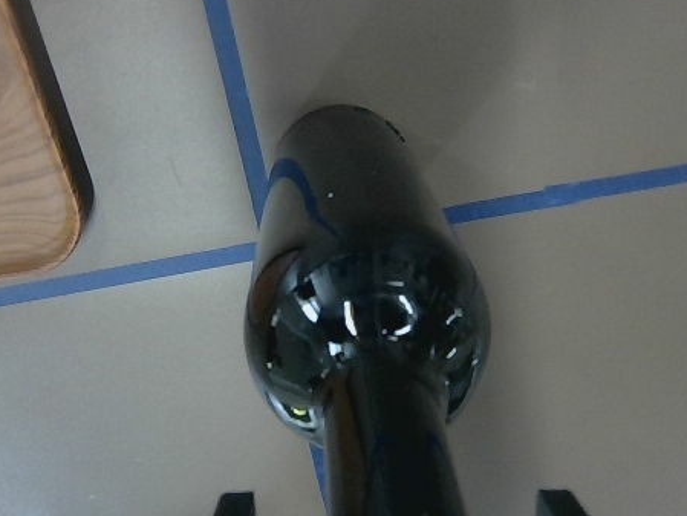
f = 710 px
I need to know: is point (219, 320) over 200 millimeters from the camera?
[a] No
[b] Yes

[b] Yes

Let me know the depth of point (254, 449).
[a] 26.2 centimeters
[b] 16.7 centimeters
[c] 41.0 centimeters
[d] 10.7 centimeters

[c] 41.0 centimeters

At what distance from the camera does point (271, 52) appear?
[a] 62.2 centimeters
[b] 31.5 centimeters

[b] 31.5 centimeters

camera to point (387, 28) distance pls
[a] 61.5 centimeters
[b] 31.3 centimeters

[b] 31.3 centimeters

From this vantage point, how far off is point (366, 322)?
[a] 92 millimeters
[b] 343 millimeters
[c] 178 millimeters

[c] 178 millimeters

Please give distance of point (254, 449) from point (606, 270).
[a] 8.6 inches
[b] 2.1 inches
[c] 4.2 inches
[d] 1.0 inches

[a] 8.6 inches

